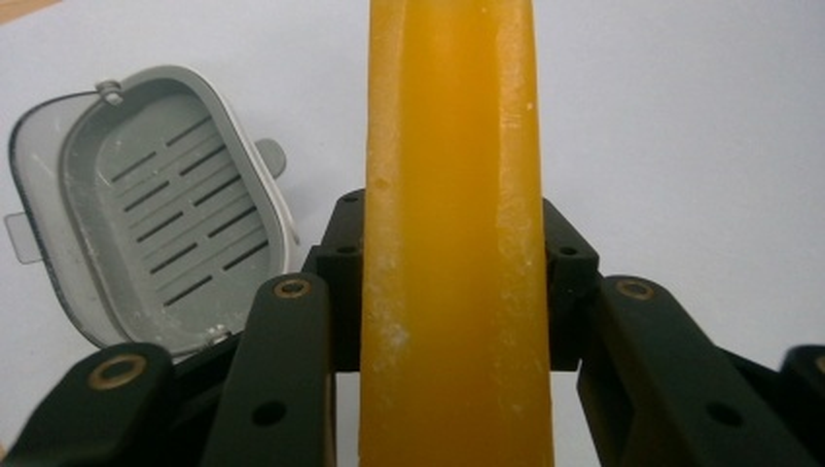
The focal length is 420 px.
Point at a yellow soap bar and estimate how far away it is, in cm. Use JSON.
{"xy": [454, 339], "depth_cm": 7.0}
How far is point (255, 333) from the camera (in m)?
0.066
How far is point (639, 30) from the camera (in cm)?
27.5
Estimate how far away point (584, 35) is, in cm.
27.0
